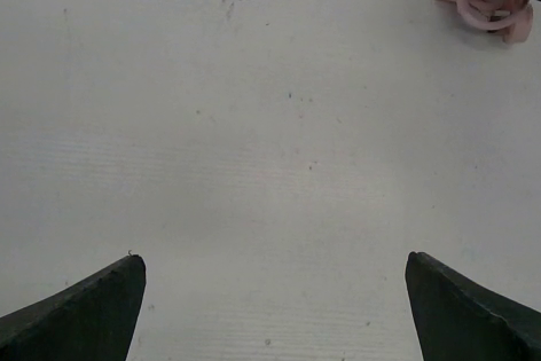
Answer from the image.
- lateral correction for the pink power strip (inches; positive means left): -7.3
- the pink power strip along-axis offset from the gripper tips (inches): 12.4
